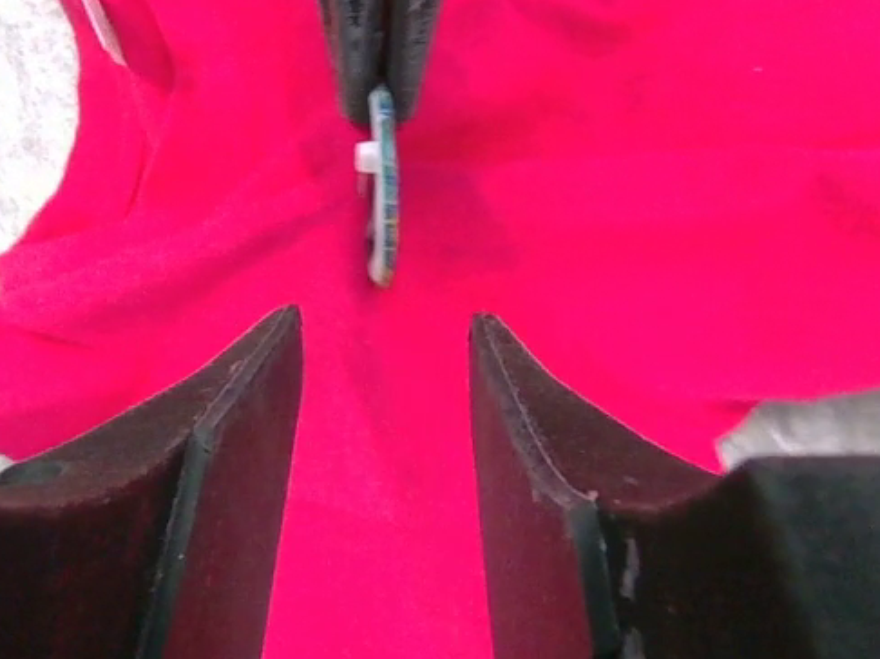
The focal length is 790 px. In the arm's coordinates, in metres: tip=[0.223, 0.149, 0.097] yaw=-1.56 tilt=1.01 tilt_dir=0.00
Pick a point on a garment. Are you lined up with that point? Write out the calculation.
Garment: pixel (783, 152)
Spot straight below the gripper: (388, 337)
Gap right in the picture ≈ 0.116 m
Gap up in the picture ≈ 0.054 m
Picture right, in the arm's axes = (cos(yaw), sin(yaw)) = (cos(-1.56), sin(-1.56)) = (0.011, -1.000)
Picture up, in the arm's axes = (-sin(yaw), cos(yaw)) = (1.000, 0.011)
Move = gap right * picture right + gap up * picture up = 0.116 * (0.011, -1.000) + 0.054 * (1.000, 0.011) = (0.055, -0.115) m
Goal = tip + move = (0.223, 0.149) + (0.055, -0.115) = (0.278, 0.034) m
Length of the move = sqrt(0.055^2 + (-0.115)^2) = 0.127 m
Lined up (within 0.02 m)? 0.127 >= 0.02, so no
